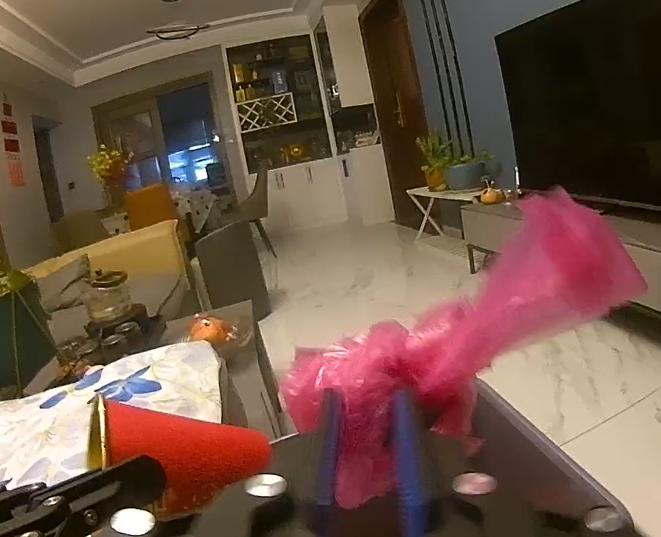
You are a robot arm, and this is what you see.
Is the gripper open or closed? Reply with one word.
Open

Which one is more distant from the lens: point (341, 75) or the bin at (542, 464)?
Point (341, 75).

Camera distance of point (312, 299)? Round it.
2.5 m.

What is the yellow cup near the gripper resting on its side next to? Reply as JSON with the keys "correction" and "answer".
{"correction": "The cup is red on the outside, not yellow.", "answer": "a white cloth with a blue floral pattern"}

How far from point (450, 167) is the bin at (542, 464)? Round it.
2.5 m.

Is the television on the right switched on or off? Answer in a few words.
It looks switched off.

